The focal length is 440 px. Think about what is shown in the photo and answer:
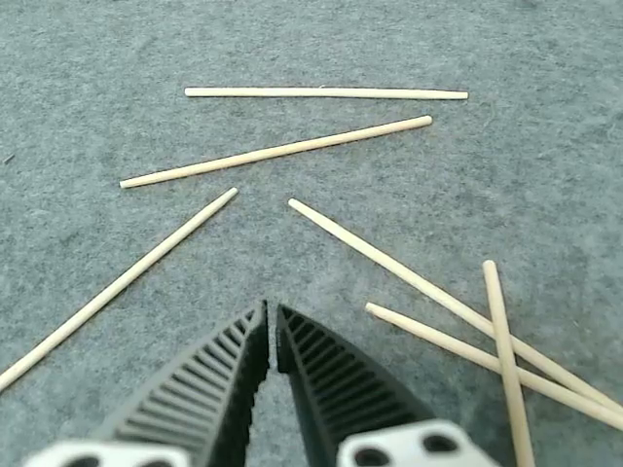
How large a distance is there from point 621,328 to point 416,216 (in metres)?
0.086

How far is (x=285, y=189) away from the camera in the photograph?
0.194 m

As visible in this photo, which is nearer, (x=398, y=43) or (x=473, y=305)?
(x=473, y=305)

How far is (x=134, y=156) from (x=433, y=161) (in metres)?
0.138

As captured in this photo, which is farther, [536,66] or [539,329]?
[536,66]

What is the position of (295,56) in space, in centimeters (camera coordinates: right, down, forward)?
(-0.3, -9.3, 23.8)

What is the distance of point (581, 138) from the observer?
0.675 feet

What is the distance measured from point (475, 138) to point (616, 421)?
4.90 inches

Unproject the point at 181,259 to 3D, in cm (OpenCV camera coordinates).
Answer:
(-4.9, 1.2, 18.0)

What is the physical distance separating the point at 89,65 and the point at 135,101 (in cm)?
4.2

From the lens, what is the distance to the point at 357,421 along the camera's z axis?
8.3cm

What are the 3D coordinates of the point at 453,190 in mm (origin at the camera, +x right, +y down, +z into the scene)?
(66, -17, 193)

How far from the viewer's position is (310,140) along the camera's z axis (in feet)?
0.678

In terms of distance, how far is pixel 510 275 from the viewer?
17.5cm

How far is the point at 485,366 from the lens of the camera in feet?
0.515

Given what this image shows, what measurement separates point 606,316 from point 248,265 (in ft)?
0.453

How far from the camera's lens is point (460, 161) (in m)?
0.200

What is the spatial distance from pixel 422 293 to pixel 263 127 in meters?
0.107

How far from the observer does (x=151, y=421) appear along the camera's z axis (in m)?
0.081

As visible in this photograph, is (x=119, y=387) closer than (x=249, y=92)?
Yes

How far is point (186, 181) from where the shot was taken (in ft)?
0.651
